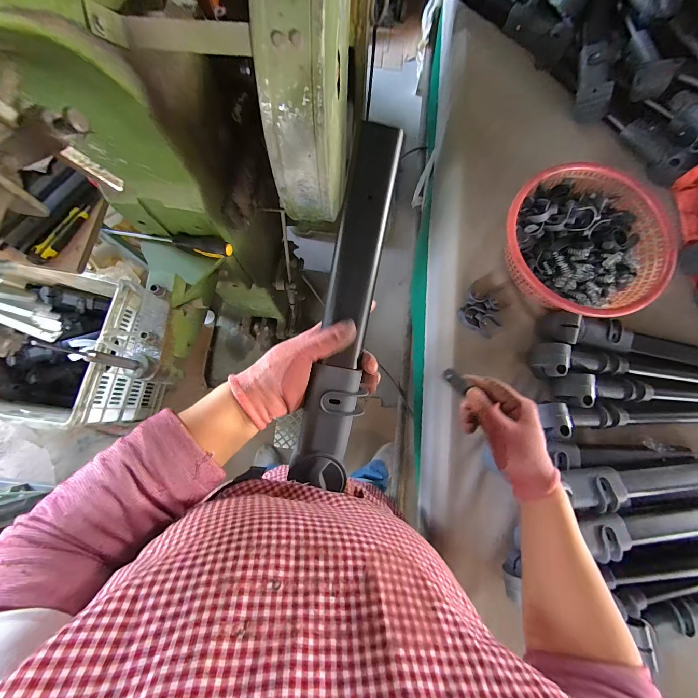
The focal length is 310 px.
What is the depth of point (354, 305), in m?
0.305
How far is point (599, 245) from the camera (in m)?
0.572
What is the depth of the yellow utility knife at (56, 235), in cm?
64.9
